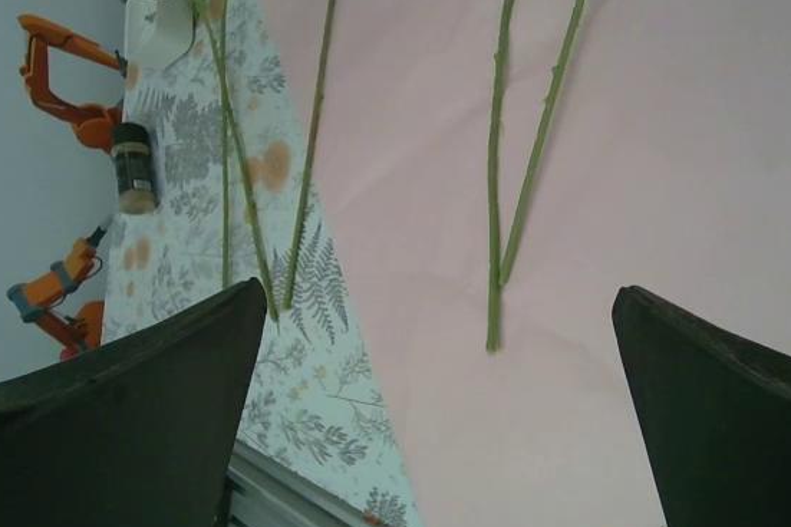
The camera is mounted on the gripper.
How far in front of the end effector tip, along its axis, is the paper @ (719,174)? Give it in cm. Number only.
11.3
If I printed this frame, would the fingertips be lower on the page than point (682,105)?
yes
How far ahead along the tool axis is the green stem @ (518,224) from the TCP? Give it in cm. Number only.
13.8
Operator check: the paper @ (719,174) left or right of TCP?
right
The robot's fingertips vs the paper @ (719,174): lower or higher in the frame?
lower
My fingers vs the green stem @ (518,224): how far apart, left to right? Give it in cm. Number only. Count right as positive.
4.6
